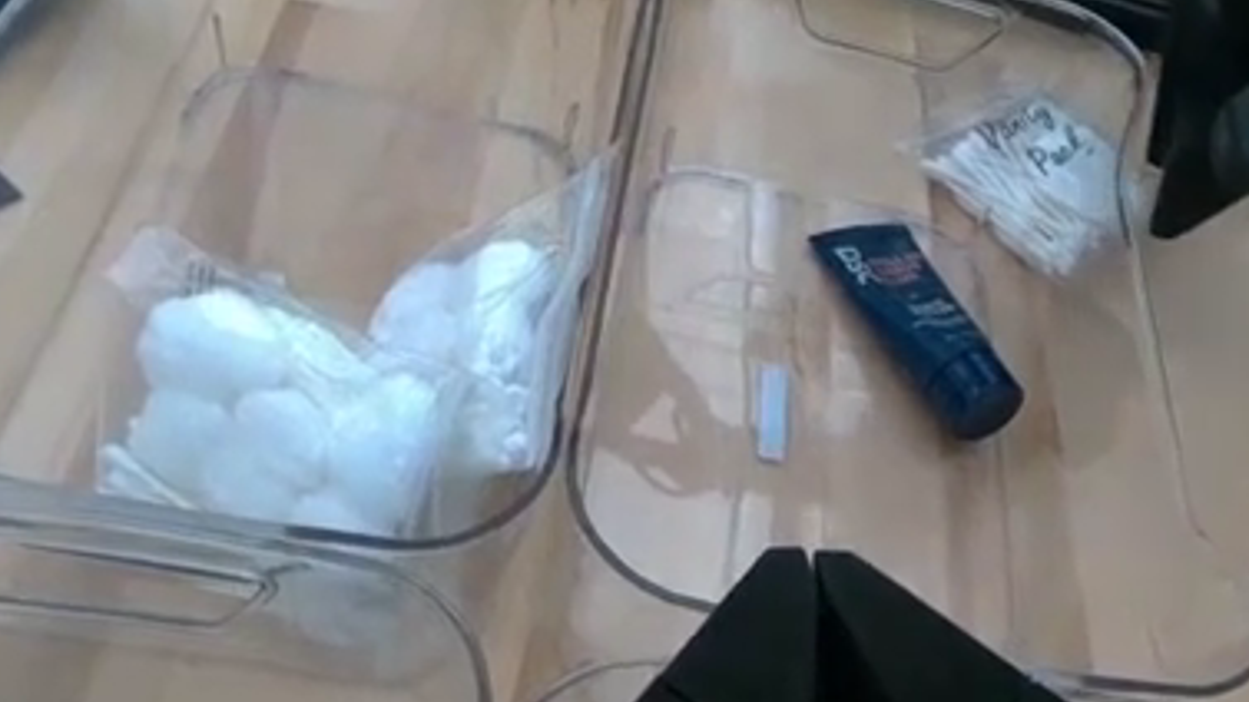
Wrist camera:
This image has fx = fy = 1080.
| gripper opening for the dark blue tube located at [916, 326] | 1.4 inches. |
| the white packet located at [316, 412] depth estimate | 10.3 inches. |
